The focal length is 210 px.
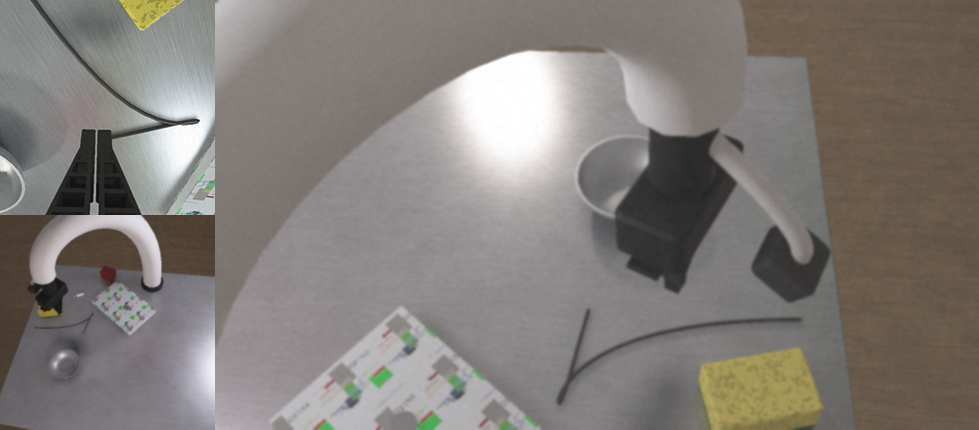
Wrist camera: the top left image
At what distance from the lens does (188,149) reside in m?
0.245

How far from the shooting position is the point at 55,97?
0.659 feet

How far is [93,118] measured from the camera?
216 mm

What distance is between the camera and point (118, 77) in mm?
192

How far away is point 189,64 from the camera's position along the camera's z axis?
0.188 metres

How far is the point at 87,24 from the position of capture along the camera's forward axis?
0.165 meters

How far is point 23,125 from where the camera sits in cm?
21.8
